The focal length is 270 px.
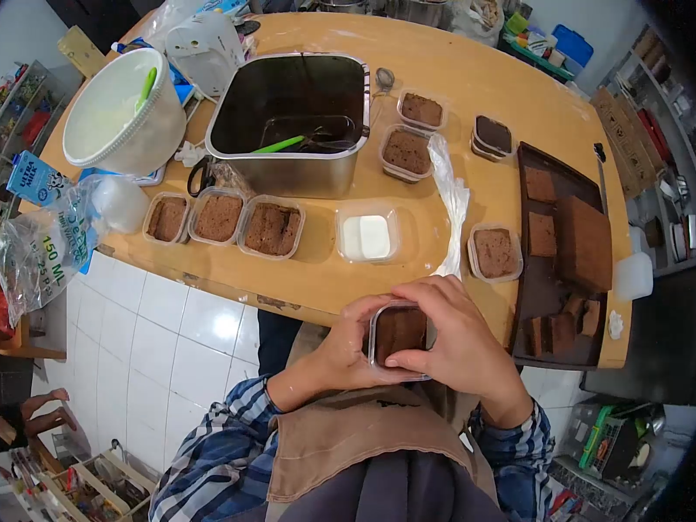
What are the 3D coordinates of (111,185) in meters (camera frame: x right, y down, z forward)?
(-0.366, -0.122, 0.283)

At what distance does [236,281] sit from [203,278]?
5.5cm

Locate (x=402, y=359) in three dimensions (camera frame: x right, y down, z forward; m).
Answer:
(0.052, 0.091, 0.236)

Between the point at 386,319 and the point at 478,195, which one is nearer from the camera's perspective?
the point at 386,319

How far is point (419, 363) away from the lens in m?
0.22

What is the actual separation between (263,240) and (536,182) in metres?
0.45

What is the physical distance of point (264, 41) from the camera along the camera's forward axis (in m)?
0.43

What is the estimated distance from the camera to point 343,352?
242mm

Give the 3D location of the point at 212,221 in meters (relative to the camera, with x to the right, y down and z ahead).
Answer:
(-0.178, -0.053, 0.320)

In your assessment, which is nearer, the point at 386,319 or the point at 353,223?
the point at 386,319

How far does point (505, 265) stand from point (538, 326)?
11.3cm

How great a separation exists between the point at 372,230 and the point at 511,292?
227 mm

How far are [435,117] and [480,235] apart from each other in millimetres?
191

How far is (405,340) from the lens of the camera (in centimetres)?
26.2

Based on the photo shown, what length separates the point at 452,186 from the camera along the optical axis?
309mm

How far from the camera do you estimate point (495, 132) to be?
1.127 ft

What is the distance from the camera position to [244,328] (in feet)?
3.45

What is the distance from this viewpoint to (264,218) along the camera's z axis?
1.051 ft

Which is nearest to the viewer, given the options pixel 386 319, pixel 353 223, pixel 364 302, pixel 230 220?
pixel 364 302

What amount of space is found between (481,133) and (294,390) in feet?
1.46

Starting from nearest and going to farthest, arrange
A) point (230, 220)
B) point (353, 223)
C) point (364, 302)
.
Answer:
point (364, 302) → point (230, 220) → point (353, 223)

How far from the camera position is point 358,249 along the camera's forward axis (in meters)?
0.35
